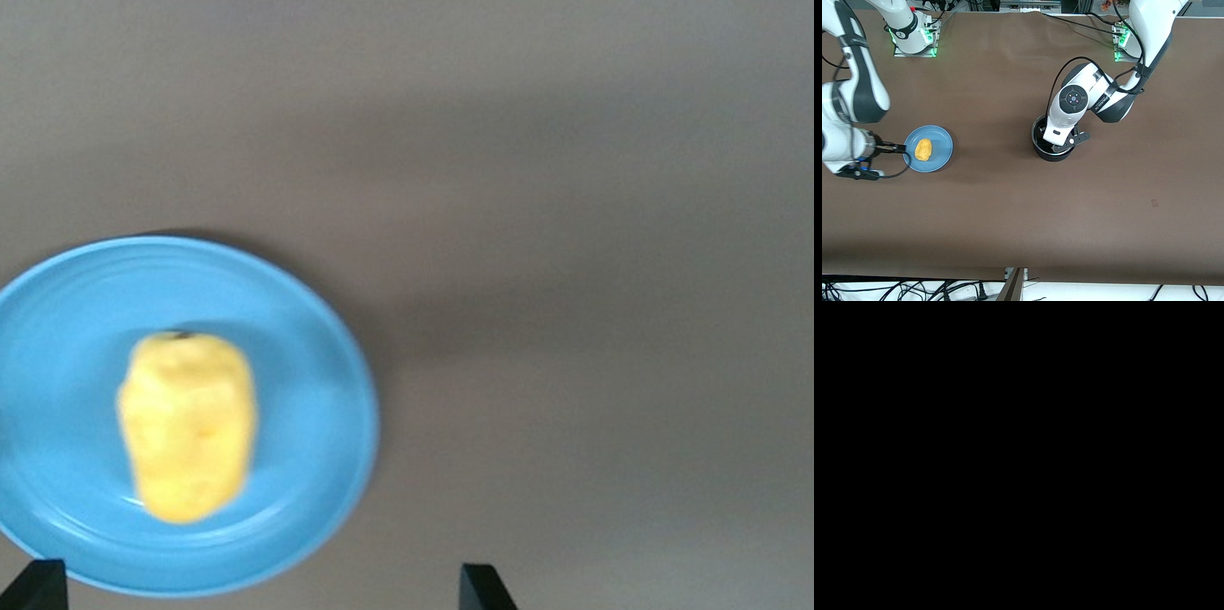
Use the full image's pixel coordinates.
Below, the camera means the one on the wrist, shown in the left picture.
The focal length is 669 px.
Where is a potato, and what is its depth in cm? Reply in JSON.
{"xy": [188, 425], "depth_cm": 28.3}
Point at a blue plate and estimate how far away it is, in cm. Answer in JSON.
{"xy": [18, 352], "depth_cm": 31.1}
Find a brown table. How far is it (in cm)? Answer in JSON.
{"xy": [586, 179], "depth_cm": 31.1}
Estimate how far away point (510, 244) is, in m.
0.320
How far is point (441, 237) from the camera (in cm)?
31.6
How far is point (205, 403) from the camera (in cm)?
28.3
